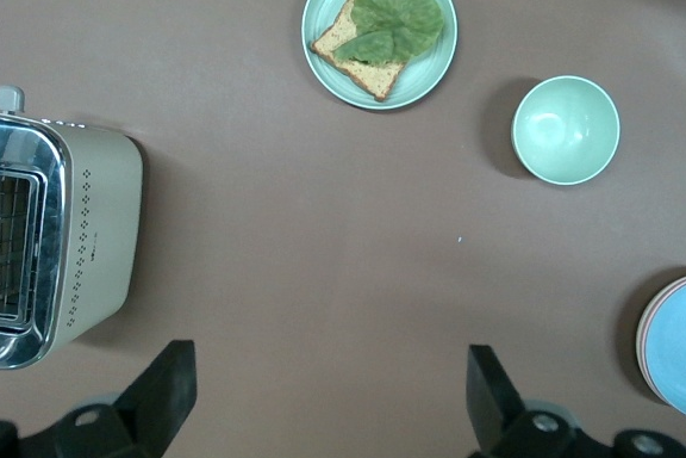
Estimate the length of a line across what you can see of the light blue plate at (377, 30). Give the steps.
Physical size ≈ 20.2 cm
Opposite edges: (301, 30), (456, 30)
Size in pixels = 456 − 301 = 155 px
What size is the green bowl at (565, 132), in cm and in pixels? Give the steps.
Physical size ≈ 13.7 cm
Opposite edges: (566, 76), (566, 184)
Size in pixels = 184 − 76 = 108 px
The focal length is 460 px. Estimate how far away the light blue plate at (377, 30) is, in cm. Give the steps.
Depth = focal length × physical size ÷ size in pixels = 460 × 20.2 ÷ 155 = 59.9 cm
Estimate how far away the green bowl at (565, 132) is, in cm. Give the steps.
Depth = focal length × physical size ÷ size in pixels = 460 × 13.7 ÷ 108 = 58.4 cm
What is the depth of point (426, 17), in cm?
59.1
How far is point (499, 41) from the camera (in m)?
0.618
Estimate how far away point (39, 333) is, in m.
0.457
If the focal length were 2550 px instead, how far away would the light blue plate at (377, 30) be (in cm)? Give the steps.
Depth = focal length × physical size ÷ size in pixels = 2550 × 20.2 ÷ 155 = 332.3 cm
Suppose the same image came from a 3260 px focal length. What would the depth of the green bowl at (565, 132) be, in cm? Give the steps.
Depth = focal length × physical size ÷ size in pixels = 3260 × 13.7 ÷ 108 = 413.5 cm
